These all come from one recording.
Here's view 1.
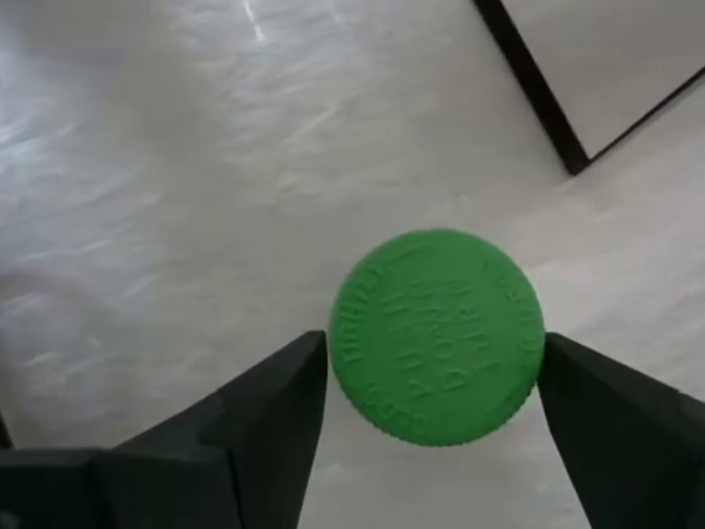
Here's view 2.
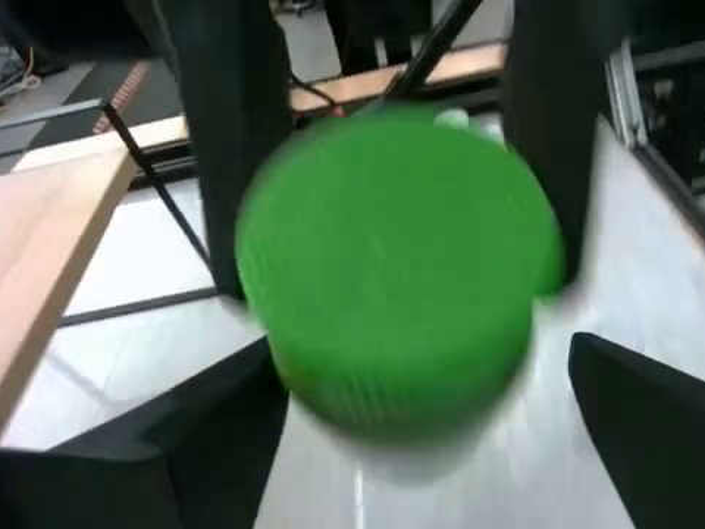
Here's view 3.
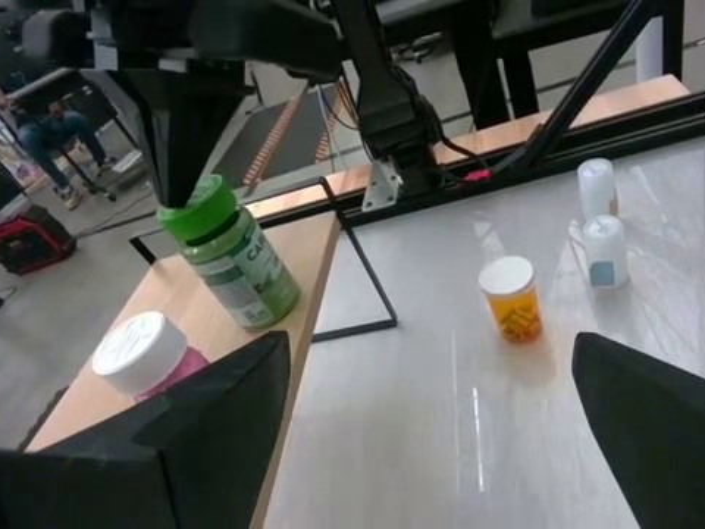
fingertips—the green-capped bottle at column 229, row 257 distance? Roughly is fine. 21 centimeters
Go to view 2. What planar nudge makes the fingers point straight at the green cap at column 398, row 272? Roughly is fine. left 1 centimeter and up 3 centimeters
